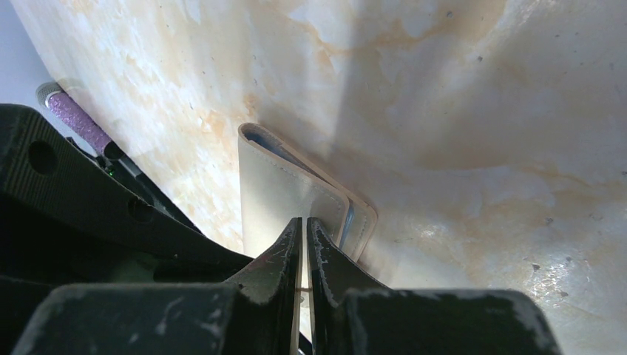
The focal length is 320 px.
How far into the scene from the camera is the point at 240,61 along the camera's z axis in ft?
0.498

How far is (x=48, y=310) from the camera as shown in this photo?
0.032 m

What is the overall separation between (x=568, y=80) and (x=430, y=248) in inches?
2.90

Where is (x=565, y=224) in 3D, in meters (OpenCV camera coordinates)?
(0.068, 0.012, 0.085)

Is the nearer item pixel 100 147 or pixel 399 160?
pixel 399 160

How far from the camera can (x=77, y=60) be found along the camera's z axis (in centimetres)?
37.8

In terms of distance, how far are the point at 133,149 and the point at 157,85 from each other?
0.195m

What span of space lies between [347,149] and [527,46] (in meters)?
0.070

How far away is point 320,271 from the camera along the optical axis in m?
0.085

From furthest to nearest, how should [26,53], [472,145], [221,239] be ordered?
[26,53], [221,239], [472,145]

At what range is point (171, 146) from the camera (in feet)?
0.932

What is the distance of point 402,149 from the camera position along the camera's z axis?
0.365 feet

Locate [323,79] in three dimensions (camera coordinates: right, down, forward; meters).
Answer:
(0.004, -0.038, 0.121)

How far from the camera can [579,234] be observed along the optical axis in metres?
0.084

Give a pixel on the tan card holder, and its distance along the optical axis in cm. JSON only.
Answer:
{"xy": [277, 186], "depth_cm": 15.7}

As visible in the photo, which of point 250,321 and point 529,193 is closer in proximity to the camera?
point 250,321

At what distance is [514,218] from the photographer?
95 millimetres

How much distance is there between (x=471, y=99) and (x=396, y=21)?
0.101 ft
